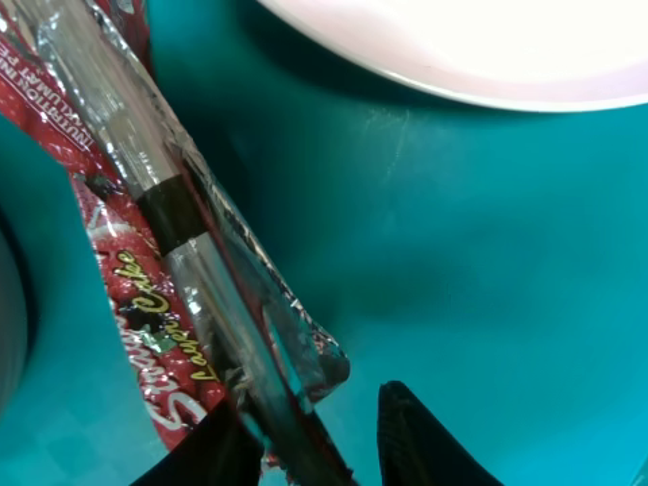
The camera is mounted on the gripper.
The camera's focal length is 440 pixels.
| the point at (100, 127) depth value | 0.071 m |
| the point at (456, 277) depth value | 0.117 m |
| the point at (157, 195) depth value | 0.070 m |
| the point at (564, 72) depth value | 0.090 m |
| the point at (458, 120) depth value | 0.107 m |
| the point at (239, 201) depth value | 0.108 m |
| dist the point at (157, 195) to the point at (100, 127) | 0.015 m |
